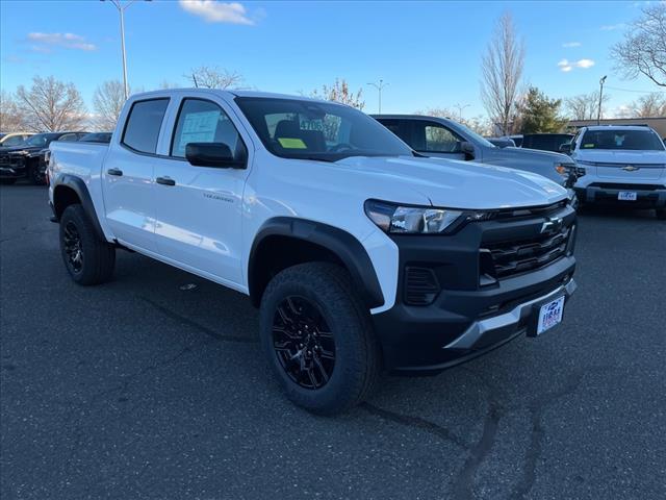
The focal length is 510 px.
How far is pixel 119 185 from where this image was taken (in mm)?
4305

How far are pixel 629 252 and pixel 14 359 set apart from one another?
6.86 metres

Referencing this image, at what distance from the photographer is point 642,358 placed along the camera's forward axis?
3486 millimetres

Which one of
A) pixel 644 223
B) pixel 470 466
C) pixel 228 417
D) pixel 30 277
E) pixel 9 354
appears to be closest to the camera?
pixel 470 466

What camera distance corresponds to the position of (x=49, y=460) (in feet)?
8.04

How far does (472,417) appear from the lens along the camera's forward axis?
280 centimetres

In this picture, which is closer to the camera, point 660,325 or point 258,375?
point 258,375

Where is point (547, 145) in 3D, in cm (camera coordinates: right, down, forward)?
(868, -423, 2072)

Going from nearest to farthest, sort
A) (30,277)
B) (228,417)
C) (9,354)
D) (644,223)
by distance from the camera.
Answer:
(228,417) < (9,354) < (30,277) < (644,223)

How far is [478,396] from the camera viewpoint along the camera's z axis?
9.91 ft

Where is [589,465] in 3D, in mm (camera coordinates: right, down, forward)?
(1194, 1000, 2387)

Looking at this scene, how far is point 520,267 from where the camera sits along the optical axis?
2.61 m

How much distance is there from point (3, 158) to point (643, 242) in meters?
17.0

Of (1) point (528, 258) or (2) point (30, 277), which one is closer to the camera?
(1) point (528, 258)

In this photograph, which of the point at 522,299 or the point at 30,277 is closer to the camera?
the point at 522,299

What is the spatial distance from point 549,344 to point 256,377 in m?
2.12

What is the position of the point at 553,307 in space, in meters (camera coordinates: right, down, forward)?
(1.18, 0.31, 2.76)

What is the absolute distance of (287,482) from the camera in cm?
230

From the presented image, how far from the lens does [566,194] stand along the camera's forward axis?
3066 mm

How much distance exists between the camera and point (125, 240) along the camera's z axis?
4.41 m

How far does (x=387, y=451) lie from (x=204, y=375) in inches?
53.3

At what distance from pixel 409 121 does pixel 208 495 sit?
7032mm

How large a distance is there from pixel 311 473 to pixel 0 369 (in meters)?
2.34
